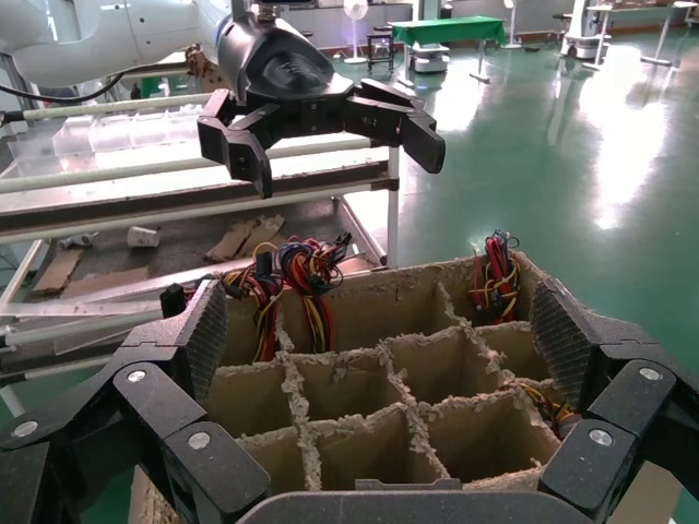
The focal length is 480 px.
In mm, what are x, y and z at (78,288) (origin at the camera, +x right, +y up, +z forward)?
(-826, -82, 1434)

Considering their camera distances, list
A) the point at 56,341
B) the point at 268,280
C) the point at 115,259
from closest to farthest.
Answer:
the point at 268,280, the point at 56,341, the point at 115,259

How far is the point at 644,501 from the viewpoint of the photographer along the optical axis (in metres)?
0.344

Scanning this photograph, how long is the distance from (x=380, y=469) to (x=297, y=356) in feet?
0.408

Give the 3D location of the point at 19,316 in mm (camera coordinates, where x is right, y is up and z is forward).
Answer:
(-895, -146, 1270)

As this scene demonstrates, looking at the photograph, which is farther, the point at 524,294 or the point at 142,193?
the point at 142,193

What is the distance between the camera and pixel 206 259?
1.561m

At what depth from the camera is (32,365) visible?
120.8 cm

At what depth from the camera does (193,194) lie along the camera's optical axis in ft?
3.591

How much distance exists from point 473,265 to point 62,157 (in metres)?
1.264

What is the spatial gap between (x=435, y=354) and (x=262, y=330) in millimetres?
178

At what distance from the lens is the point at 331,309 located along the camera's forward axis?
20.60 inches

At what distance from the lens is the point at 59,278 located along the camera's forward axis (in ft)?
4.832

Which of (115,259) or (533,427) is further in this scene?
(115,259)

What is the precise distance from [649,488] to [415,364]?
0.210 m

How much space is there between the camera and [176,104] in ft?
4.932

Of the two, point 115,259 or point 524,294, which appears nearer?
point 524,294

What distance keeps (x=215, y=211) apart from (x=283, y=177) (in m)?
0.177

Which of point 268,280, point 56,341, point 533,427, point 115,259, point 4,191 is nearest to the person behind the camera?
point 533,427

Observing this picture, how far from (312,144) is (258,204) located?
19.3cm

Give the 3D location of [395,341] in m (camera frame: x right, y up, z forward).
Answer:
(0.044, -0.076, 0.459)

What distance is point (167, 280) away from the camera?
1.454 meters

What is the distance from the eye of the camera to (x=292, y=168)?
117.0cm
